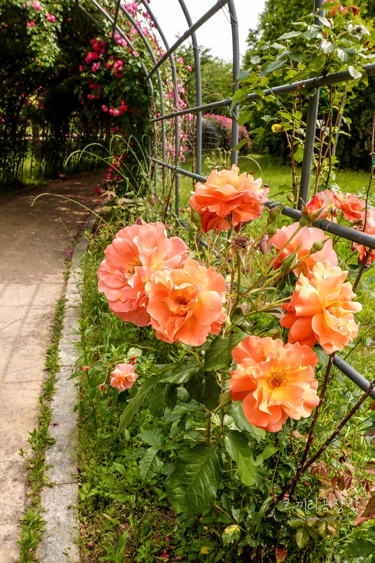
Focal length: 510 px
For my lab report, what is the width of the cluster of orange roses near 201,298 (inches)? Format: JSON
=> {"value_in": 10.2}
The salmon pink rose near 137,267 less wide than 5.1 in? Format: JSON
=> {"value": true}
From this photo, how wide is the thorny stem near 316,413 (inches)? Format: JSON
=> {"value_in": 0.3}
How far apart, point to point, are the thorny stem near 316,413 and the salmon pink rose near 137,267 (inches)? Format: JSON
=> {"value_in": 14.0}
